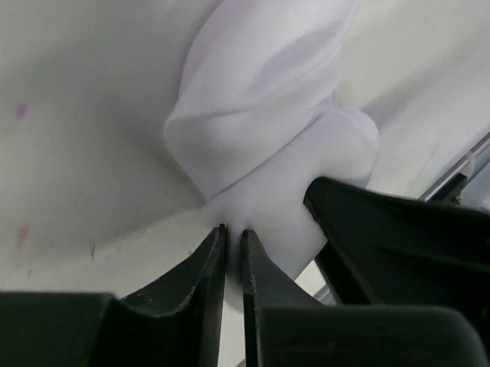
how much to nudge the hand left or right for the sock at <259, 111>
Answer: right 0.4 inches
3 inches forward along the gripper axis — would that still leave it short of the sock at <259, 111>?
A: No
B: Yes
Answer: A: No
